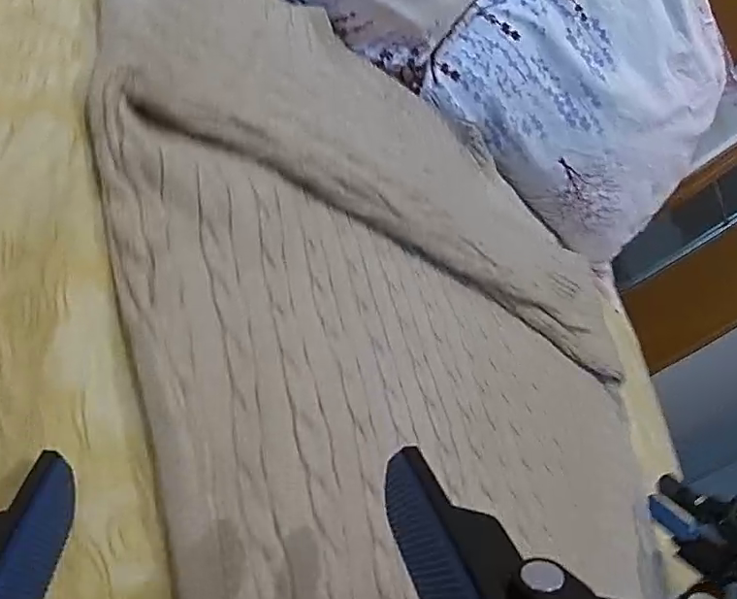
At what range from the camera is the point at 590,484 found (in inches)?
13.99

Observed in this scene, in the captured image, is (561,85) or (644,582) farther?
(561,85)

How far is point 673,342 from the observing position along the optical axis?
179.2 cm

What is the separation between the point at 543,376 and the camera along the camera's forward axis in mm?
375

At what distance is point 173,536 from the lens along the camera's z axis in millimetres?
121

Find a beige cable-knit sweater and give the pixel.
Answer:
[335,361]

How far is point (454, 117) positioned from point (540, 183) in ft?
0.431

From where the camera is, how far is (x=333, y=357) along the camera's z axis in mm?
200

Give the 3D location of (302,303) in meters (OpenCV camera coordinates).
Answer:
(-0.022, 0.001, 0.201)

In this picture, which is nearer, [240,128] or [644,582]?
[240,128]

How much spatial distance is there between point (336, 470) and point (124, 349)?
7.3cm

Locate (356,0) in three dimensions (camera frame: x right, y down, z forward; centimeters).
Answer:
(0.0, -21.1, 38.7)

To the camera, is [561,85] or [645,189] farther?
[645,189]

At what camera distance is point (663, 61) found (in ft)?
1.804

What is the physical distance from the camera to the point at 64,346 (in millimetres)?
127

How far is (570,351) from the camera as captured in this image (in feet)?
1.480

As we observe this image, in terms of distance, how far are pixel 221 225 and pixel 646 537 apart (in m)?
0.430

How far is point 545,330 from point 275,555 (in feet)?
1.070
